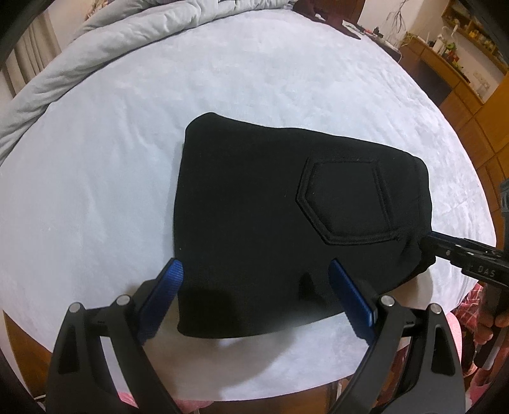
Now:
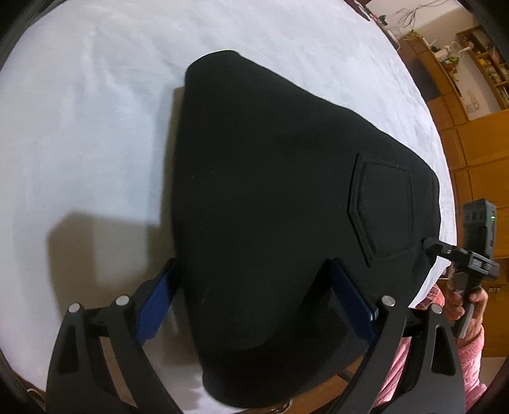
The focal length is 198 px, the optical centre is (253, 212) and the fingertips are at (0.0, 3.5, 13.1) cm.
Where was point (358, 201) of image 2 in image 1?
[306, 191]
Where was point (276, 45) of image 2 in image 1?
[258, 93]
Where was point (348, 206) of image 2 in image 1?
[296, 196]
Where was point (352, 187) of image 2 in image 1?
[301, 182]
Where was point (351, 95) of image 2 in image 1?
[332, 116]
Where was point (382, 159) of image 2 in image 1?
[337, 157]
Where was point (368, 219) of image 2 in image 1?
[320, 205]
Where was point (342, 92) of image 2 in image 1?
[322, 117]
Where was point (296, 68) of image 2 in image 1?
[275, 109]
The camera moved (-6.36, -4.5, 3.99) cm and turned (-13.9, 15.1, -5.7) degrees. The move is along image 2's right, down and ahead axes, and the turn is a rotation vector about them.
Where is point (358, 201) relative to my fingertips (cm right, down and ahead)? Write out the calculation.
In image 1: (306, 191)
Lens distortion: too large to triangulate
Depth ~ 14.1 cm
Right of the camera ~ 8.3 cm
Down from the camera ~ -0.9 cm
From the fingertips = (right, down, depth) - fingertips = (8.3, -0.9, 14.1) - (0.0, 3.5, 13.1) = (8.3, -4.4, 1.0) cm
If I closed now, would that point be between the fingertips? no
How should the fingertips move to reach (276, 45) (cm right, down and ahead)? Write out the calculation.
In image 1: (258, 93)
Lens distortion: too large to triangulate
Depth ~ 17.5 cm
Right of the camera ~ 2.8 cm
Down from the camera ~ -20.4 cm
From the fingertips = (right, down, depth) - fingertips = (2.8, -20.4, 17.5) - (0.0, 3.5, 13.1) = (2.8, -23.9, 4.4) cm
If I closed now, would that point be between the fingertips? no
